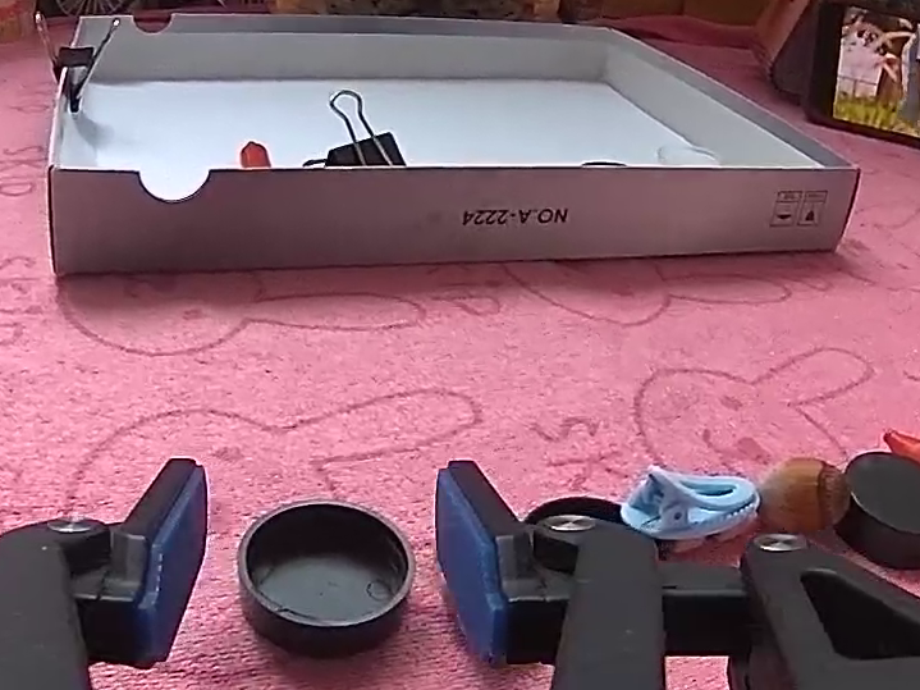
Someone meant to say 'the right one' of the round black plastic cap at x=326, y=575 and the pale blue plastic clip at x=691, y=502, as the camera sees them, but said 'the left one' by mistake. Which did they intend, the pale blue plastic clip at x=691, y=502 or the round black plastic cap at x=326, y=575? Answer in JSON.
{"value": "the pale blue plastic clip"}

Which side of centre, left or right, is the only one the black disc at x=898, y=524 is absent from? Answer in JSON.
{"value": "left"}

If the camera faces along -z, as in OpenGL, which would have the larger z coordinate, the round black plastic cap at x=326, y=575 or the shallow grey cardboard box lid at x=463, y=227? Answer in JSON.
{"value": "the round black plastic cap"}

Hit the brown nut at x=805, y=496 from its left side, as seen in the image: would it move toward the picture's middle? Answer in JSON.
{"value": "no"}

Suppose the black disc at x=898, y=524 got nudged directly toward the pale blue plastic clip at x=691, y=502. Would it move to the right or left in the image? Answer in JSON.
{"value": "left"}

